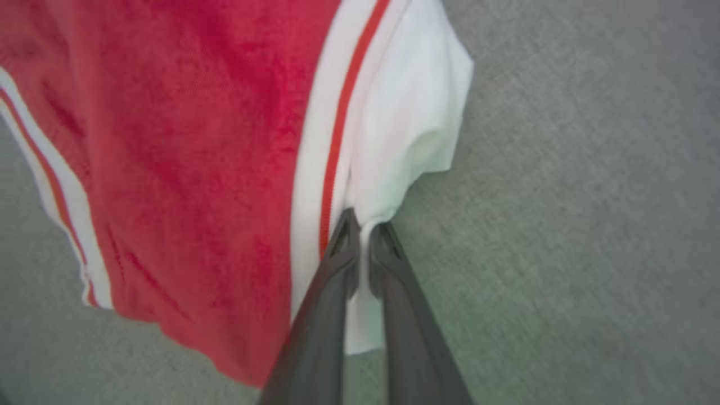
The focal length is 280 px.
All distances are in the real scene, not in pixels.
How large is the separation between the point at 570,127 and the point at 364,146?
74mm

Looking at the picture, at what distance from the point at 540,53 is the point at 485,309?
94 millimetres

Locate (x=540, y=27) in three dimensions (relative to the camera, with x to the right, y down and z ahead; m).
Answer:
(0.066, -0.062, 0.096)

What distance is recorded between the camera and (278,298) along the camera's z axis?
10.0cm

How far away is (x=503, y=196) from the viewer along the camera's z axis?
0.095 meters

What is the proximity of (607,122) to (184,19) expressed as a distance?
15.9 cm

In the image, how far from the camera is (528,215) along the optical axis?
95 millimetres

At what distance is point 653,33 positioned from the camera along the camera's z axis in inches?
3.83

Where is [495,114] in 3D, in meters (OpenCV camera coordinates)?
(0.048, -0.030, 0.096)

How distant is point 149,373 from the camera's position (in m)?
0.106

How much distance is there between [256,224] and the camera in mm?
101

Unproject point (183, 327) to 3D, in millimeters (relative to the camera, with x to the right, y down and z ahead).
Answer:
(-67, 49, 103)

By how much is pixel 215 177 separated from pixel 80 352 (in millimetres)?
99

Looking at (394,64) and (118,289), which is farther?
(118,289)

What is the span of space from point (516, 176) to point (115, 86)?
0.149 meters

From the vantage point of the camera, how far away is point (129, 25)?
9.8cm

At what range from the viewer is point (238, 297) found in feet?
0.333

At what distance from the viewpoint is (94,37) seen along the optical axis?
9.7cm

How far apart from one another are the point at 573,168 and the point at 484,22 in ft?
0.200
